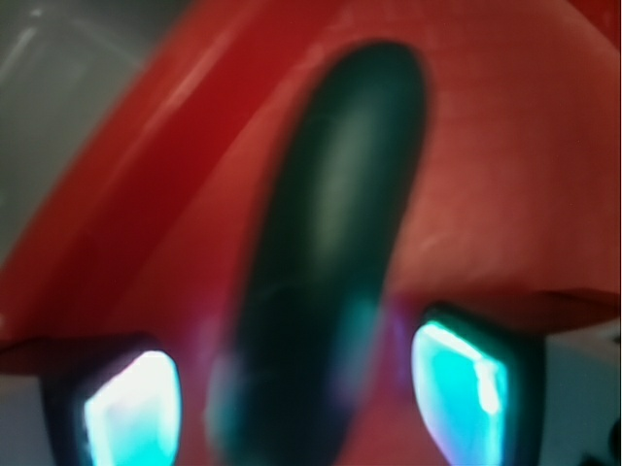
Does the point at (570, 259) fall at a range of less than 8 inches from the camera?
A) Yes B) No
A)
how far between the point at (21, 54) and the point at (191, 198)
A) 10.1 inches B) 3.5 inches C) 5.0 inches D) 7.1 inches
B)
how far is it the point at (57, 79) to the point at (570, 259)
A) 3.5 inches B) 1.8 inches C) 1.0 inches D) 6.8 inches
D)
